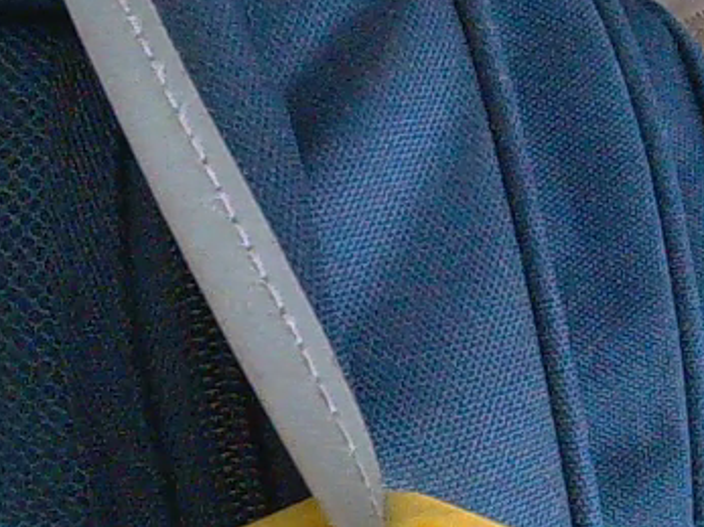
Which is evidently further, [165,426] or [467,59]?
[467,59]

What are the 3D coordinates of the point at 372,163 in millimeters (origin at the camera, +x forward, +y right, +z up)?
(108, 3, 14)

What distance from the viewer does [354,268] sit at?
105mm

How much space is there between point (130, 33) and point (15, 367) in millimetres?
45

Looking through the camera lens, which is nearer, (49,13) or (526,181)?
(49,13)

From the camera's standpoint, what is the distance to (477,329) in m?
0.114

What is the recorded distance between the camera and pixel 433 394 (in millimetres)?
109

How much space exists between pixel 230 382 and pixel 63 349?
0.070 feet

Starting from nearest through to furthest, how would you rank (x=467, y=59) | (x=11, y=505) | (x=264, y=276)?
1. (x=264, y=276)
2. (x=11, y=505)
3. (x=467, y=59)

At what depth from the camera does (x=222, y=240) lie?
76 millimetres

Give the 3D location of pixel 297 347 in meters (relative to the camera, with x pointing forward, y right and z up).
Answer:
(0.075, -0.005, -0.008)

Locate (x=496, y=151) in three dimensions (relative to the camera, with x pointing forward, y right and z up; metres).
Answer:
(0.121, 0.022, 0.017)

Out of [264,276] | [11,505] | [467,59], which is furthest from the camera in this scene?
[467,59]

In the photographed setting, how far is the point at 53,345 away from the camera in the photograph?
0.098 metres

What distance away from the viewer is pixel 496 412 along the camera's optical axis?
11.3 centimetres

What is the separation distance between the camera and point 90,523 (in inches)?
3.79

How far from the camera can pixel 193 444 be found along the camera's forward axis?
3.78 inches

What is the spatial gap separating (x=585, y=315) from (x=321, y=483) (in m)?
0.070

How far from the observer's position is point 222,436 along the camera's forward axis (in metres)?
0.096

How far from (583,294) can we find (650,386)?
19mm

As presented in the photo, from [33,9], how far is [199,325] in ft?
0.151

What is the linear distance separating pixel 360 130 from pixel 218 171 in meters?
0.035

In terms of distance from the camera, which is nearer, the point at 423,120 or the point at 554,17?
the point at 423,120
